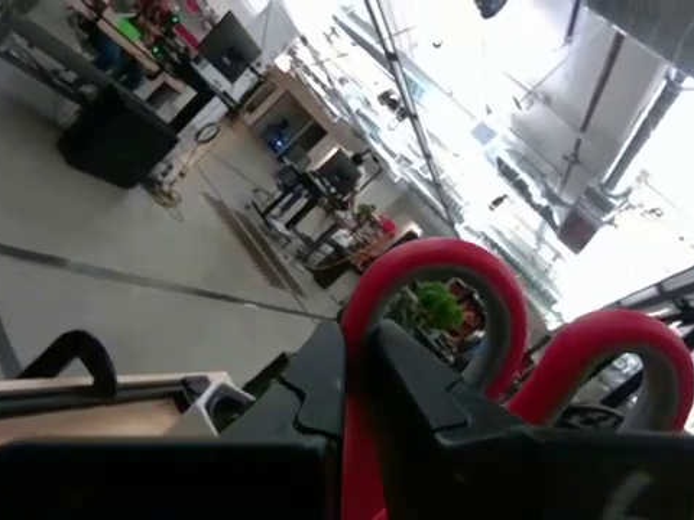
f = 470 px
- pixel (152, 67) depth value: 320.3 centimetres
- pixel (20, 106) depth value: 305.0 centimetres
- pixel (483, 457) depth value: 4.5 centimetres
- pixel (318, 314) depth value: 513.1 centimetres
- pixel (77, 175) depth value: 299.1 centimetres
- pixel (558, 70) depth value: 354.6 centimetres
